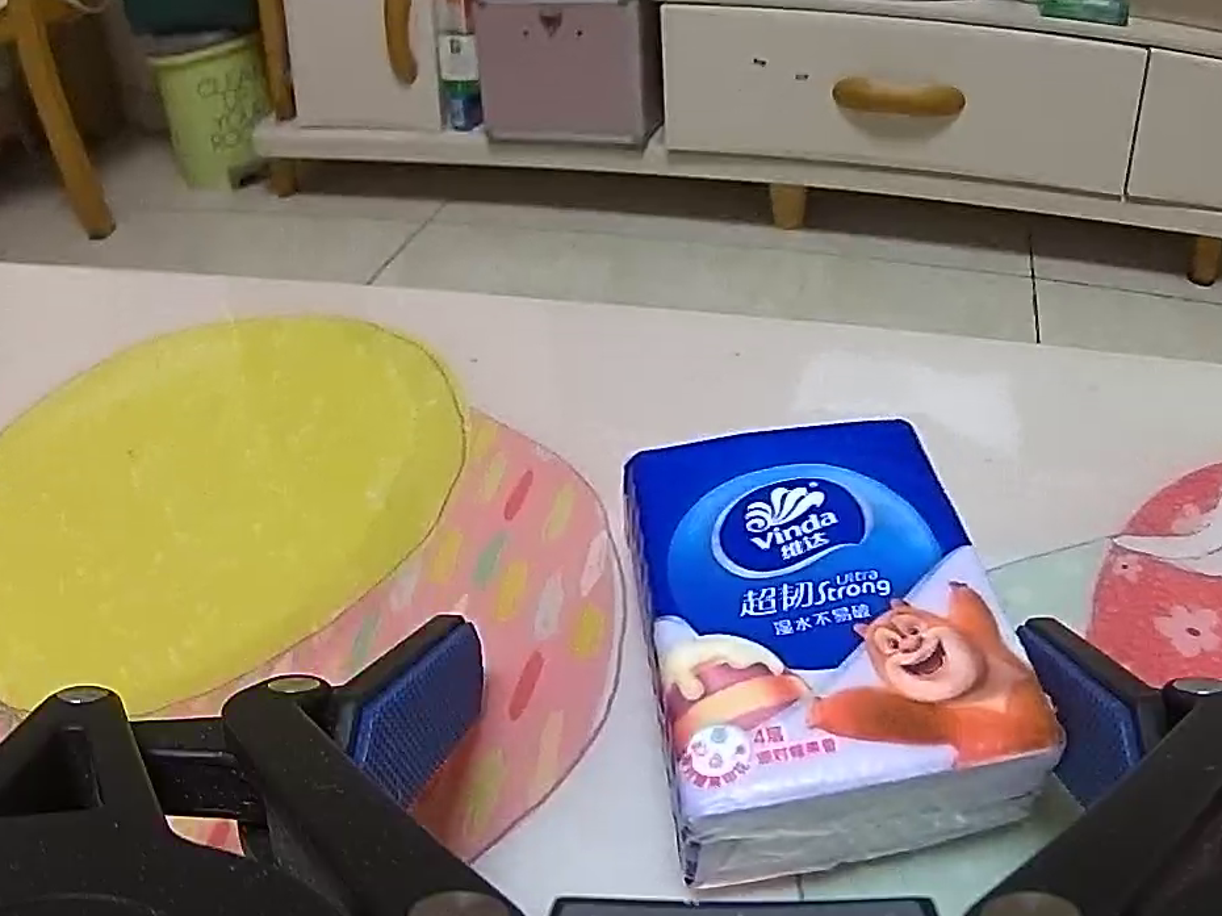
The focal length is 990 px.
> Depth estimate for the pink box @ (566, 34), please.
Approximately 93.5 centimeters.
> In this image, is the blue Vinda tissue pack @ (852, 699) narrower than 6.6 centimeters? Yes or no?
Yes.
